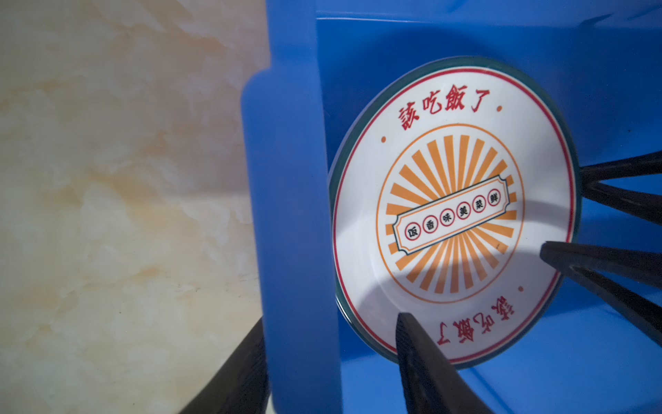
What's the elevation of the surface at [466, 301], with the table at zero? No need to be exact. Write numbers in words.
Two centimetres
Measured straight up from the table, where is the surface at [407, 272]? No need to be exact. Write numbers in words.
Two centimetres
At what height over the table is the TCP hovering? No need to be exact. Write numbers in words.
Seven centimetres
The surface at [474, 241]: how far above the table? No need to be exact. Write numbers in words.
Two centimetres
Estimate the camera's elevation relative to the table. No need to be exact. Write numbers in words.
Sixteen centimetres
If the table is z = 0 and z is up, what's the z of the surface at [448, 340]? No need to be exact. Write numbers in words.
Three centimetres
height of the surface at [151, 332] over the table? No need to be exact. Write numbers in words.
Zero centimetres
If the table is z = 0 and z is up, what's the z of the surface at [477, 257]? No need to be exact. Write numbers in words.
Two centimetres
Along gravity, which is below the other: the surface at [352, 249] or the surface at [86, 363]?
The surface at [86, 363]
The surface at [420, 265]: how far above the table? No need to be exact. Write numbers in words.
Two centimetres
